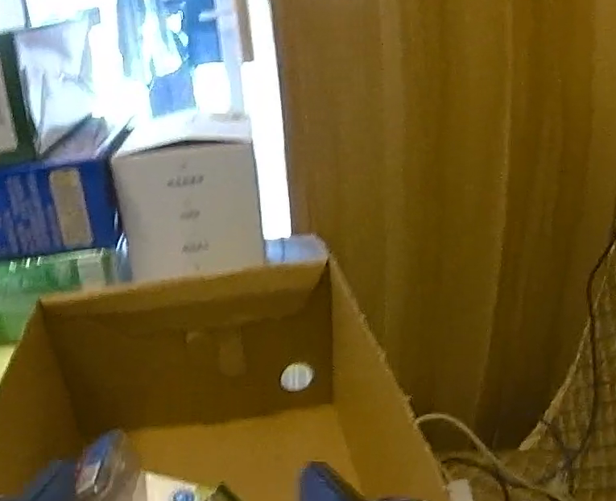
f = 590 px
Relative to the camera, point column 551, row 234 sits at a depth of 84 cm.
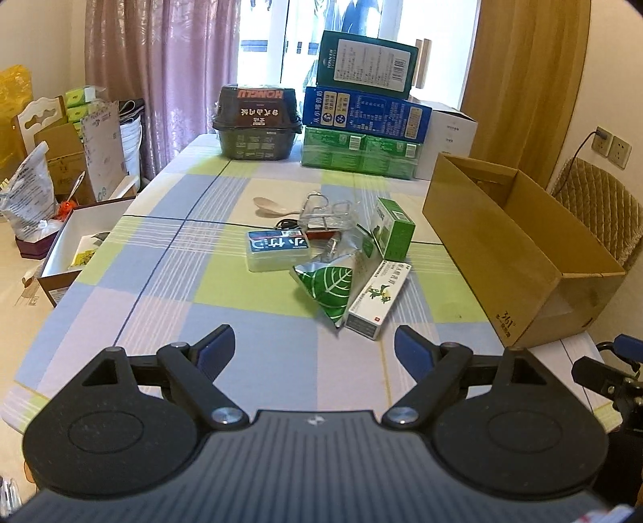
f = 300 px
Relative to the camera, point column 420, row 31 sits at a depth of 94 cm.
